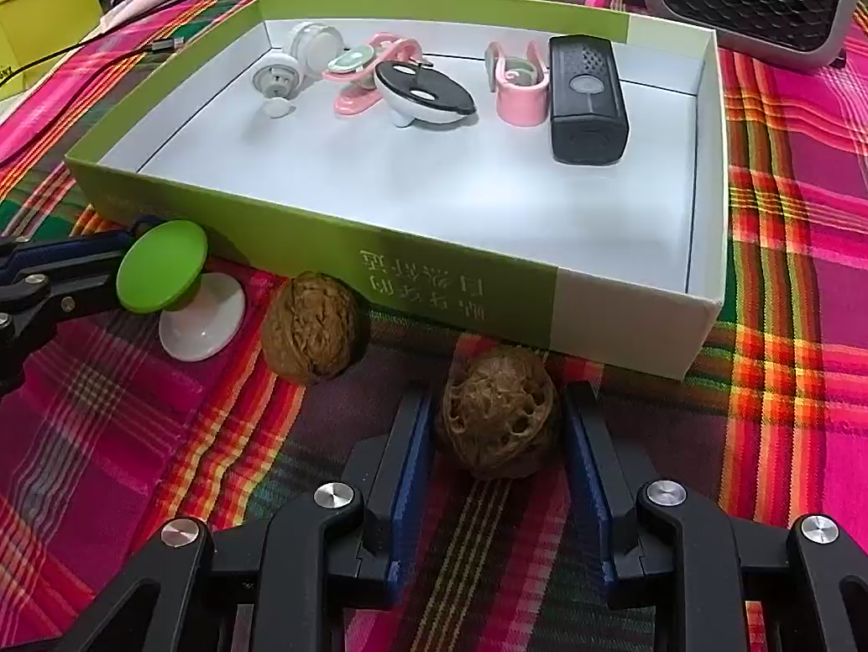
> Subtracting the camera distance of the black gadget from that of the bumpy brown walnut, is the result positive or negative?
negative
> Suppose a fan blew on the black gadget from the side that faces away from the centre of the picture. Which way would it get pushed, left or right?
left
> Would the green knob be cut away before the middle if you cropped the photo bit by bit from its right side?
no
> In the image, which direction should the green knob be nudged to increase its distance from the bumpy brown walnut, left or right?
left
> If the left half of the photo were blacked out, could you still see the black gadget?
yes
